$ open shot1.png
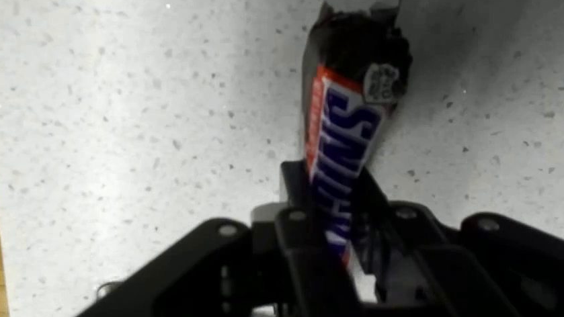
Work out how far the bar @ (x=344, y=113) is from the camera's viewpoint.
13.7 cm or so.
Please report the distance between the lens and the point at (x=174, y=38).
Approximately 16.6 cm.
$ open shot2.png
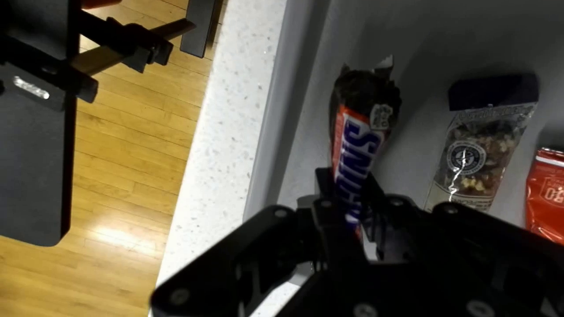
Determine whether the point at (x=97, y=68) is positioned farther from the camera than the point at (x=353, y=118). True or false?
True
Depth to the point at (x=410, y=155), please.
19.7 cm from the camera.
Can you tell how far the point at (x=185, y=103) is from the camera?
114.9 cm.
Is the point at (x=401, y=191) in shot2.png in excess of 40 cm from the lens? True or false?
False
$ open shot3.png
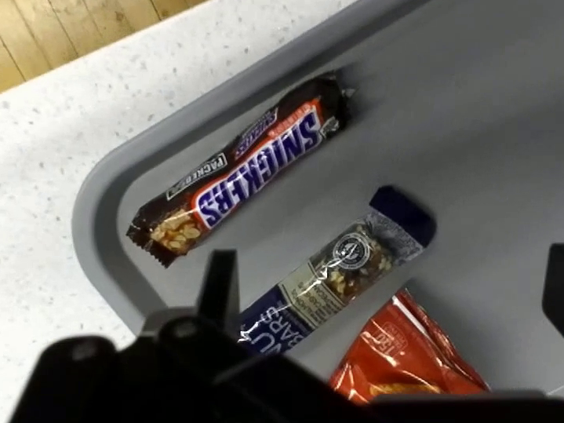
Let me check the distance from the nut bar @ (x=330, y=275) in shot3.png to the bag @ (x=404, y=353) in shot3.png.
My estimate is 6.8 cm.
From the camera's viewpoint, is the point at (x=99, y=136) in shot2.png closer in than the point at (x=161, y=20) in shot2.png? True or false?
False
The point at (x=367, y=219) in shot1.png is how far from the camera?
Maybe 14.5 cm.
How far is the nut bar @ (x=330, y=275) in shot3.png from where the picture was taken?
Somewhere near 31.8 cm.
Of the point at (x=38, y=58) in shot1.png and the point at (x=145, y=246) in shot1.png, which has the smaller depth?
It's the point at (x=38, y=58) in shot1.png.
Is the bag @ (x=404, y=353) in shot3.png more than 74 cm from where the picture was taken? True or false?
False
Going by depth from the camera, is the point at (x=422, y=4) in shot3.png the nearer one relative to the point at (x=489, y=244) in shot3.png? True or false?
True
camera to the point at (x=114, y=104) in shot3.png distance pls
It's about 29.5 cm away.
